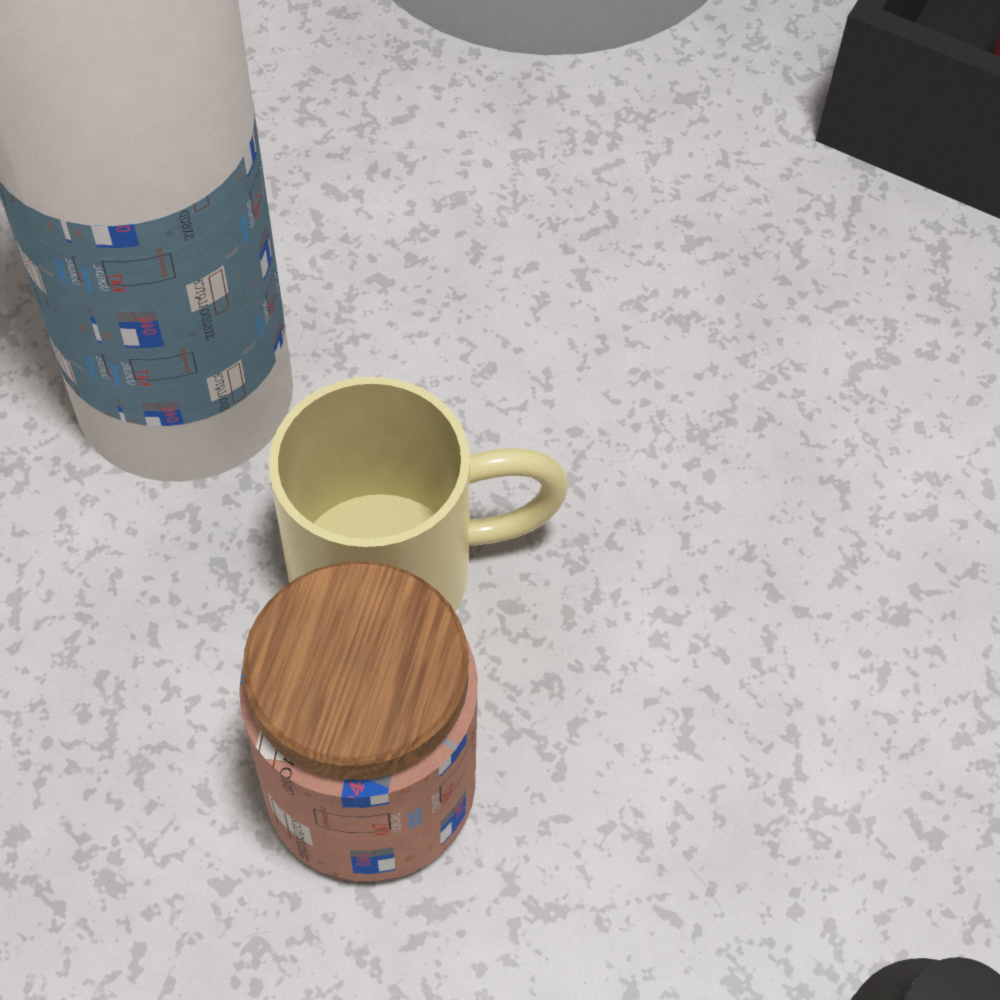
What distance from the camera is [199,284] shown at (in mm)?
578

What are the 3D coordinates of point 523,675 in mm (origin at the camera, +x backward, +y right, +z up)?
(-634, 9, -65)

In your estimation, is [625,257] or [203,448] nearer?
[203,448]

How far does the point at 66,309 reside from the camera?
0.588m

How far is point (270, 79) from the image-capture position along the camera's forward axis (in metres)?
0.784

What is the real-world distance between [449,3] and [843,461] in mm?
283

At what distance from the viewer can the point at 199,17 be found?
1.617 ft

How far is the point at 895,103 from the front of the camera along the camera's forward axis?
731 mm

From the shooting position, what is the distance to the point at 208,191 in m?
0.547

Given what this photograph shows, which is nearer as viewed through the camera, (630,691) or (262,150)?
(630,691)

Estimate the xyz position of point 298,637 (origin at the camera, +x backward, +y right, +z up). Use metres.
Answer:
(-0.523, -0.061, -0.042)

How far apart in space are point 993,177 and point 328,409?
318 millimetres

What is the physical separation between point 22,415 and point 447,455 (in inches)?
7.39

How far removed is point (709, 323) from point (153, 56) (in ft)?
0.988

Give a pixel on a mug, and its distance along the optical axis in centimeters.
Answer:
(393, 484), 66.1 centimeters

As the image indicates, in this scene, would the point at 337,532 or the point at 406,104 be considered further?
the point at 406,104

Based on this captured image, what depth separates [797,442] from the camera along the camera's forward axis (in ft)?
2.262

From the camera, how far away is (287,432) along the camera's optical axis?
1.950 ft
